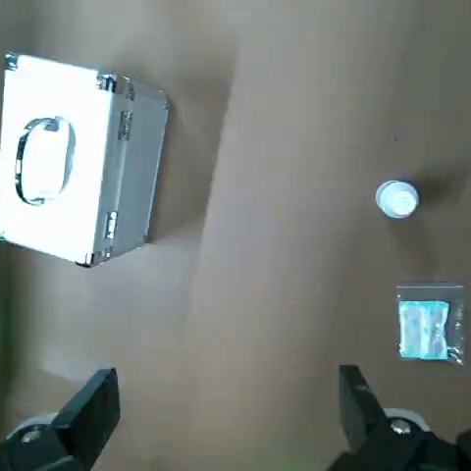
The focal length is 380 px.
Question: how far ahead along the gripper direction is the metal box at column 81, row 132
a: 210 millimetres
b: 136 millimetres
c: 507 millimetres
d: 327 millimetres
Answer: d: 327 millimetres

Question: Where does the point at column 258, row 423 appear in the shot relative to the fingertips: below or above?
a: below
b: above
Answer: a: below

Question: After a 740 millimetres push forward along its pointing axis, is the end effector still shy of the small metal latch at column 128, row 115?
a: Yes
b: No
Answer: b: No

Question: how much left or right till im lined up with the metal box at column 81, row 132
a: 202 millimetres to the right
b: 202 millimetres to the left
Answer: b: 202 millimetres to the left

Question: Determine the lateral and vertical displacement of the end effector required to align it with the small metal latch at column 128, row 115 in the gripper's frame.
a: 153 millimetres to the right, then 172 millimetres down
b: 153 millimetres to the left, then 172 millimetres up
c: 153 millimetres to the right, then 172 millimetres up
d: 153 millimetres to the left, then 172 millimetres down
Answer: b: 153 millimetres to the left, then 172 millimetres up

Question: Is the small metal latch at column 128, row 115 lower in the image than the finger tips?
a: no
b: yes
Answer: a: no

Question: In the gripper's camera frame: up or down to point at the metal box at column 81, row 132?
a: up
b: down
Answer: a: up

